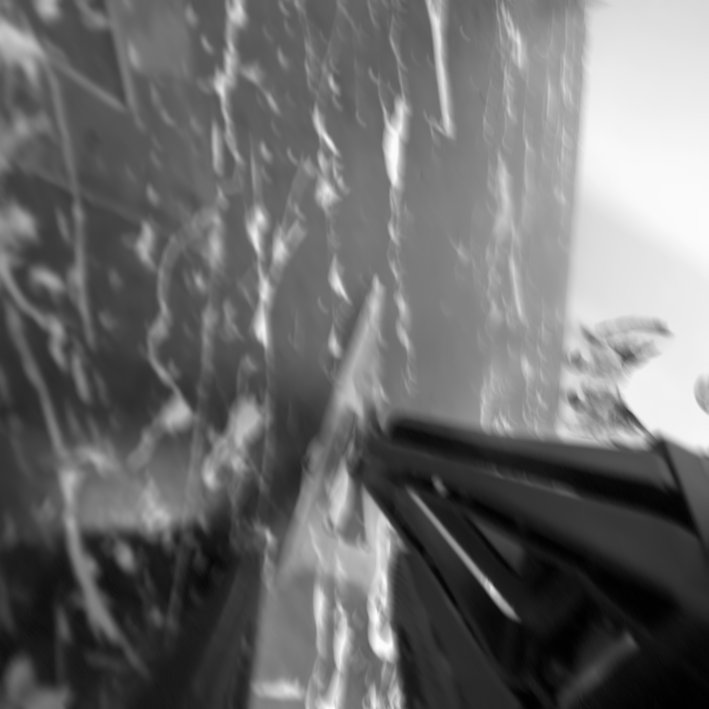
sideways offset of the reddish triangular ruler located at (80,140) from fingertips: Left 3.8 cm.
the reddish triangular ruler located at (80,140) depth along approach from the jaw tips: 0.6 cm.
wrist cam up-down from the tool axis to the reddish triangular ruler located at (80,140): Up 8.7 cm.
